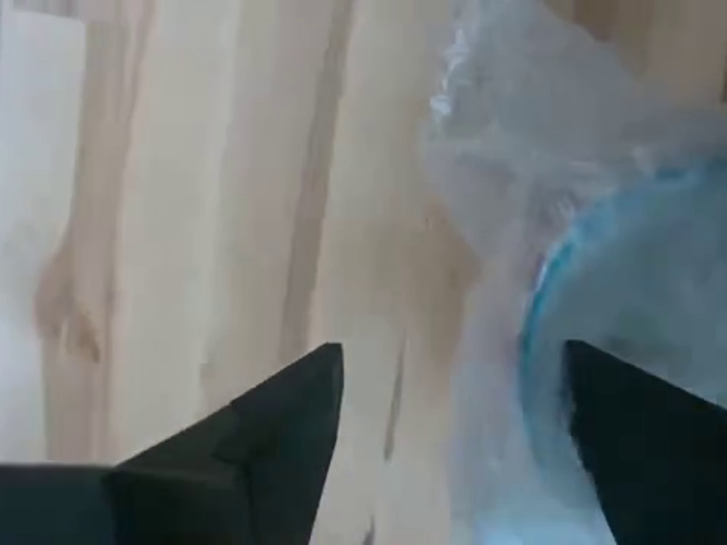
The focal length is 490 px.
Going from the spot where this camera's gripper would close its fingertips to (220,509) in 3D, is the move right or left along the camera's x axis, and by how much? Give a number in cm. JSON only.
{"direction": "left", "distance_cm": 3.4}

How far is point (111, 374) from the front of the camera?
20.4 centimetres

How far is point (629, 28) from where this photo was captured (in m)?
0.185

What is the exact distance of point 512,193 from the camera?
19.0cm

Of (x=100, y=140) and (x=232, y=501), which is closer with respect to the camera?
(x=232, y=501)

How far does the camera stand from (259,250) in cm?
19.8

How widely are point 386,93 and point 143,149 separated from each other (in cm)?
10.0

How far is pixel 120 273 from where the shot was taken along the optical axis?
202 mm

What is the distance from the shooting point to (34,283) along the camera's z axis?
0.206 m

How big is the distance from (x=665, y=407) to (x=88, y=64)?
0.230 m

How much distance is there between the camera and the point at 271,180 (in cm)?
20.0

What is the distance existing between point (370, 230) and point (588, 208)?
0.284ft

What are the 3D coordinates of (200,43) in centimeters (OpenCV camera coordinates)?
(-6.4, -9.2, 20.1)

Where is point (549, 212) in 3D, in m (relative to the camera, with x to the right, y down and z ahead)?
(0.073, -0.024, 0.188)

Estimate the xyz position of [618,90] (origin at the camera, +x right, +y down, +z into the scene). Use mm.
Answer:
(101, -72, 186)

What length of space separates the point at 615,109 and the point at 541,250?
6.4cm

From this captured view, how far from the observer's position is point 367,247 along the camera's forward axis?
7.70 inches

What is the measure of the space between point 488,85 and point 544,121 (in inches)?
1.04

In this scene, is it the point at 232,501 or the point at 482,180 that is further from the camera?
the point at 482,180

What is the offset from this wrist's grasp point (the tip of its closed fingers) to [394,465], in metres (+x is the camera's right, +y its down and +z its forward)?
(-0.007, 0.059, 0.090)

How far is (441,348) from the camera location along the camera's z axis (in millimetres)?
191

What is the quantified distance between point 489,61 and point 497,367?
12.1 centimetres

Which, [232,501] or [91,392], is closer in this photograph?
[232,501]

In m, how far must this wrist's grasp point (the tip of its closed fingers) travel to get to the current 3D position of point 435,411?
0.094

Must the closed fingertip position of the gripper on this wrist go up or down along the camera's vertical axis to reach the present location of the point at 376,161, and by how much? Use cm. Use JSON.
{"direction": "up", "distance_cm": 6.3}
